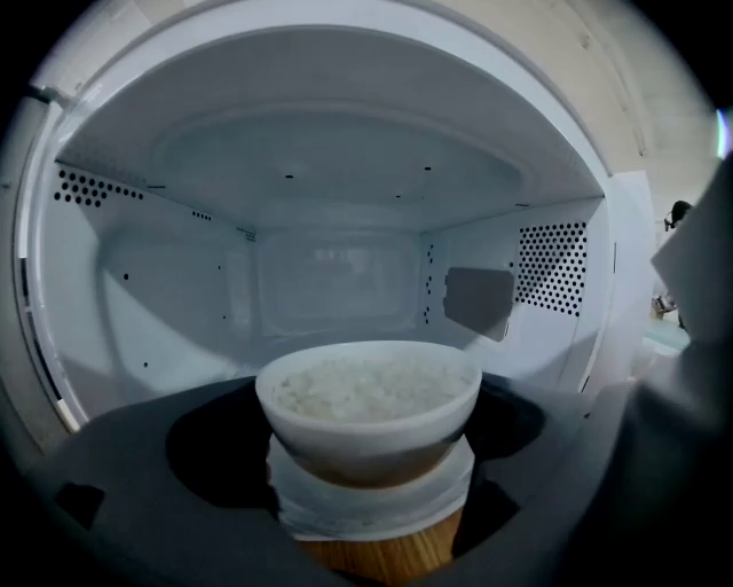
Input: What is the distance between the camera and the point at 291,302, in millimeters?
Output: Roughly 265 mm from the viewpoint.
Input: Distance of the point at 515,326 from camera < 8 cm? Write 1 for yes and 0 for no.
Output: 0
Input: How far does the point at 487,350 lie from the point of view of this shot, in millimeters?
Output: 158 mm or so.
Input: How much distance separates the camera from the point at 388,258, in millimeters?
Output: It's about 285 mm away.
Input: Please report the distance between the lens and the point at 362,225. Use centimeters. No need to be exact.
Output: It's roughly 24 cm from the lens.
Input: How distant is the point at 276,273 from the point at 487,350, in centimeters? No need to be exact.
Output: approx 30 cm
